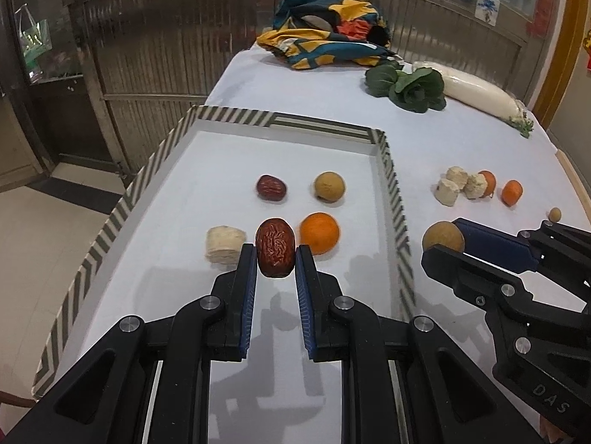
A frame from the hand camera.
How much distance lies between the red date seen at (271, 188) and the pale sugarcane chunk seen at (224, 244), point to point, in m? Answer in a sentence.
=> Taking depth into account, the red date seen at (271, 188) and the pale sugarcane chunk seen at (224, 244) are 0.07 meters apart.
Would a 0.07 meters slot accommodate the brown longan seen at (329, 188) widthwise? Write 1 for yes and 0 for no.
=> 1
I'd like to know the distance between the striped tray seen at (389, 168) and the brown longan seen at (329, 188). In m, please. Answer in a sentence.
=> The distance separating the striped tray seen at (389, 168) and the brown longan seen at (329, 188) is roughly 0.07 meters.
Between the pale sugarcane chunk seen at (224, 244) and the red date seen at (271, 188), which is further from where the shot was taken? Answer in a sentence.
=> Comparing how far the red date seen at (271, 188) and the pale sugarcane chunk seen at (224, 244) are from the camera, the farther is the red date.
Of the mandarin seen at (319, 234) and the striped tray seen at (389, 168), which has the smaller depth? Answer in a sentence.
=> The mandarin seen at (319, 234) and the striped tray seen at (389, 168) differ in depth, and the closer of them is the mandarin.
